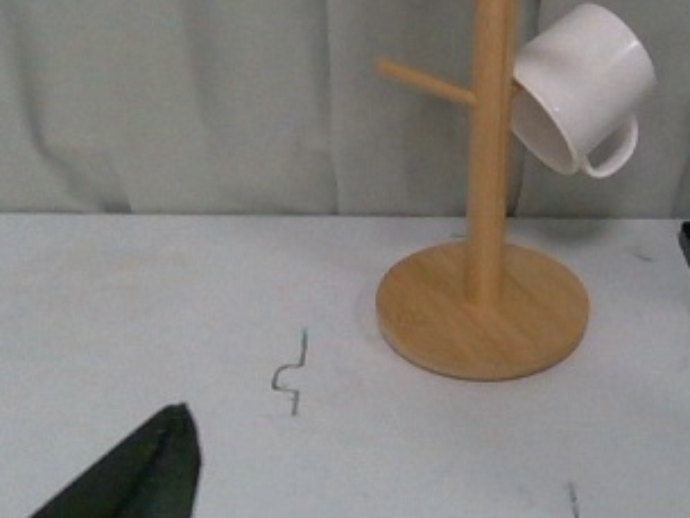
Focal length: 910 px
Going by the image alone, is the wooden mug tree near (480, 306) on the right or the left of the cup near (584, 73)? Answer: left
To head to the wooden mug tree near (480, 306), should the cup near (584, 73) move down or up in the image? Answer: down
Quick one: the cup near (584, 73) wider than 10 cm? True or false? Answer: False.
